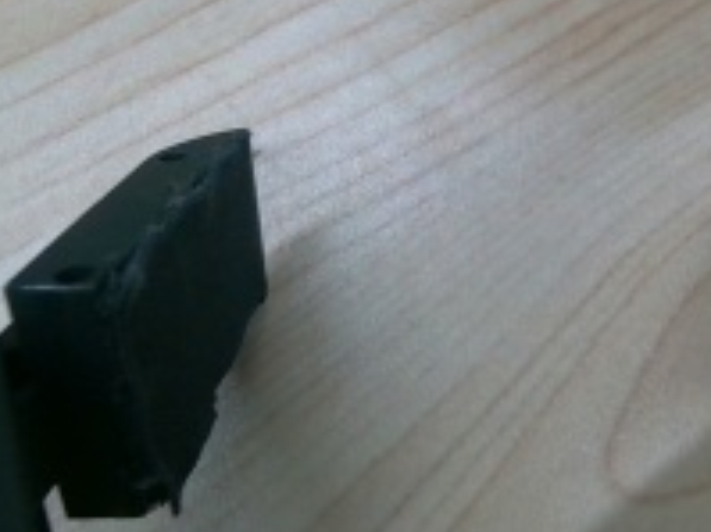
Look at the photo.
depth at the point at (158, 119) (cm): 11.8
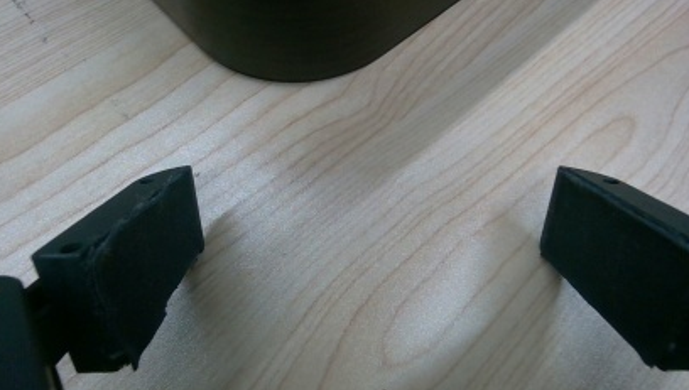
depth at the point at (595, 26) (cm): 12.8
